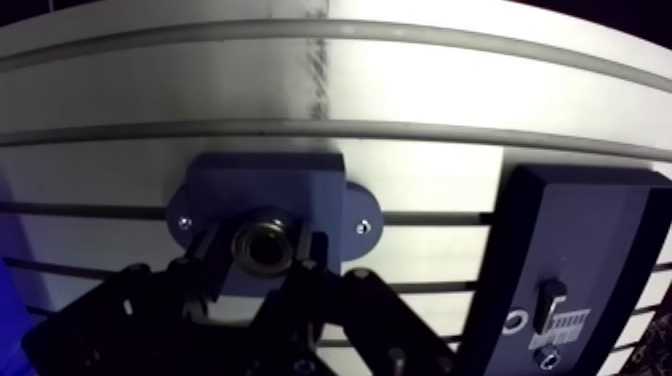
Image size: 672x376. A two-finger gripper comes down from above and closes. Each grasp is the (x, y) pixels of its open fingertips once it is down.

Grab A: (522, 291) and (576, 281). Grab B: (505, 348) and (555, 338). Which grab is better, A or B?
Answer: A

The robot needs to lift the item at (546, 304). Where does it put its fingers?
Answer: [[537, 340], [547, 269]]

